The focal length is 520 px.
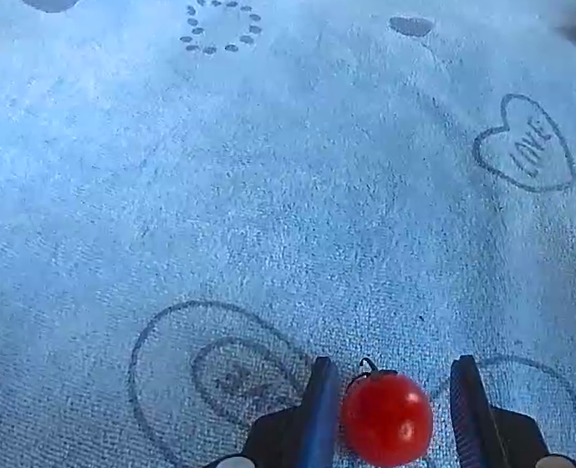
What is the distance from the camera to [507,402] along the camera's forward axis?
0.483ft

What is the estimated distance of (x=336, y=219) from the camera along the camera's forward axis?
20.0cm

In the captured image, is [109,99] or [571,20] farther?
[571,20]

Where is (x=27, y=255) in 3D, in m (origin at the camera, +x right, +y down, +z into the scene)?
(-0.095, 0.007, 0.169)

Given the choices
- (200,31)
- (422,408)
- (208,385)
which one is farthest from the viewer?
(200,31)

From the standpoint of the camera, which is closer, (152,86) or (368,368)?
(368,368)

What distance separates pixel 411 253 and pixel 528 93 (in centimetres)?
15.5

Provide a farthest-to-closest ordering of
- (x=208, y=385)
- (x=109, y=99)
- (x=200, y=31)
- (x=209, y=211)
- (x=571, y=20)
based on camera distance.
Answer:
(x=571, y=20) > (x=200, y=31) > (x=109, y=99) > (x=209, y=211) > (x=208, y=385)

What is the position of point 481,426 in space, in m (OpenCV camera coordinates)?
(0.035, 0.036, 0.086)

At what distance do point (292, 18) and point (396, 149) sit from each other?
13.2cm

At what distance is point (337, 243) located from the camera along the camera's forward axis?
0.192 metres

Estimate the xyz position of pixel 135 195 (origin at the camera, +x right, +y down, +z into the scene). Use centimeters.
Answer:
(-6.1, -1.5, 19.9)

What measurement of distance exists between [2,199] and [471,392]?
0.172 metres

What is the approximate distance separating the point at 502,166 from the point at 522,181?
0.012m

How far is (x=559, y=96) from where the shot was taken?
27.3 cm

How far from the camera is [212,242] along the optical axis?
0.189 metres

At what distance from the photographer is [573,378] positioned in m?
0.154

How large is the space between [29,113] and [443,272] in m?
0.183

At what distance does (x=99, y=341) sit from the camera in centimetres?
15.7

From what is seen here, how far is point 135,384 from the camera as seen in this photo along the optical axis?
14.8cm

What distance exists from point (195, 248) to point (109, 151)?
62 mm

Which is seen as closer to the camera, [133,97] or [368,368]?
[368,368]

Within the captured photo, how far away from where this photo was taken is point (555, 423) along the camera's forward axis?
143 millimetres
